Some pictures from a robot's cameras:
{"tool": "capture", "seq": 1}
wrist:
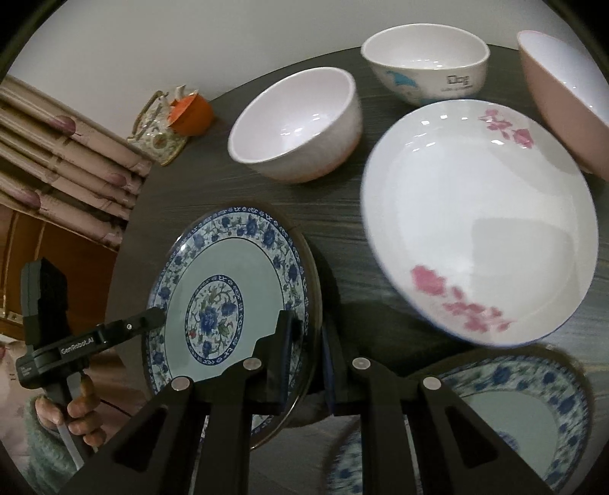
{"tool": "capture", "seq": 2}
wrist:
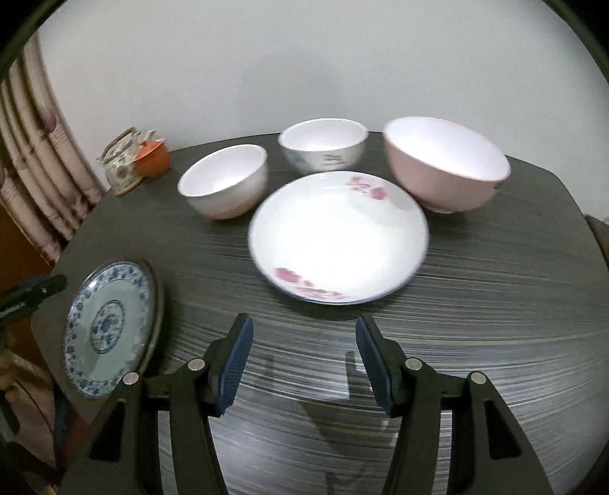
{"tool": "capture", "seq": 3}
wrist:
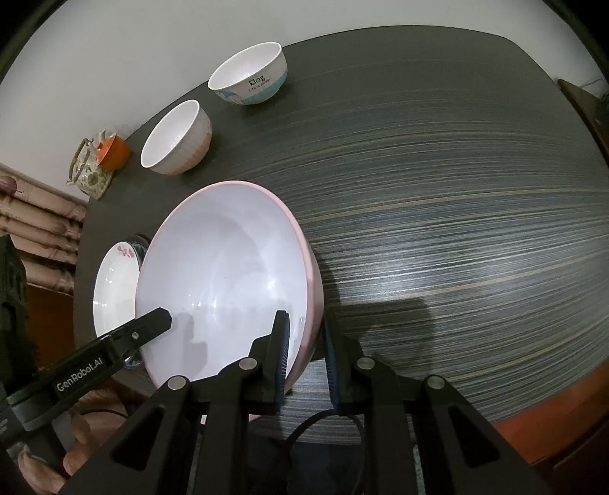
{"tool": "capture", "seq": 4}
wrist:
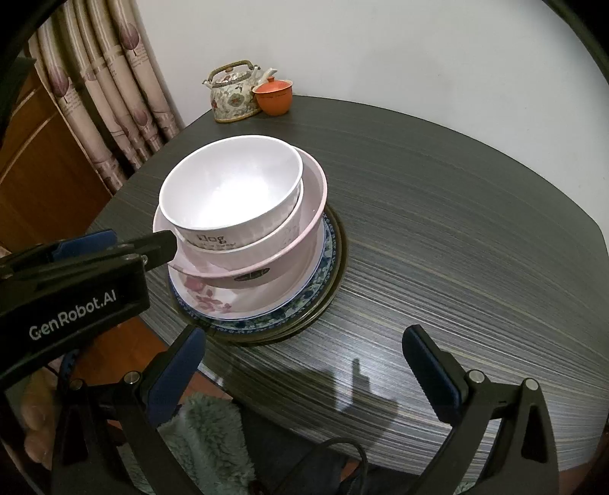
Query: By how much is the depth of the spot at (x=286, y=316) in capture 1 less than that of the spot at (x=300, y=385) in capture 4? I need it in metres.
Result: 0.104m
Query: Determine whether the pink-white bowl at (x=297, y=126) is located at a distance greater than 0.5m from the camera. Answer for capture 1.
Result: No
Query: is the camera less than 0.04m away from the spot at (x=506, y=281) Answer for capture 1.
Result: No
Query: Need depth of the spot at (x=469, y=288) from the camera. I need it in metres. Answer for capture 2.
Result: Approx. 0.189m
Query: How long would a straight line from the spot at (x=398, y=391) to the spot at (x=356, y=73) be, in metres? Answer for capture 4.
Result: Approx. 0.587m
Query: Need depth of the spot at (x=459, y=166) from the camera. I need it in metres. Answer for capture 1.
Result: Approx. 0.131m
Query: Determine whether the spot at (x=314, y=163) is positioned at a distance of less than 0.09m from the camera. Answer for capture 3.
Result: No
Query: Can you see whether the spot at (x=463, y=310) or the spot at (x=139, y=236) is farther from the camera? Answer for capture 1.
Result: The spot at (x=139, y=236)
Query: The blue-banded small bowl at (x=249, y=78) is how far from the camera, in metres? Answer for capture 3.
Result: Approx. 0.203m
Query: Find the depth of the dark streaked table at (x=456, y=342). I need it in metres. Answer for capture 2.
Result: Approx. 0.162m
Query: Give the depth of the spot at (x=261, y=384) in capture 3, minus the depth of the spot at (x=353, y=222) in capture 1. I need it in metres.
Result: -0.099m
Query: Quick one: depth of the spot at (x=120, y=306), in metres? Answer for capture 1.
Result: Approx. 0.358m
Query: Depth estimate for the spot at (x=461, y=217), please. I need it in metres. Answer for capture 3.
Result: Approx. 0.166m
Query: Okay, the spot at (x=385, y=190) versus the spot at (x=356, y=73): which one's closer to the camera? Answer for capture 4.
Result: The spot at (x=385, y=190)
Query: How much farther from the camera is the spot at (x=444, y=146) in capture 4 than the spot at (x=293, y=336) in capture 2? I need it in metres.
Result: 0.170m
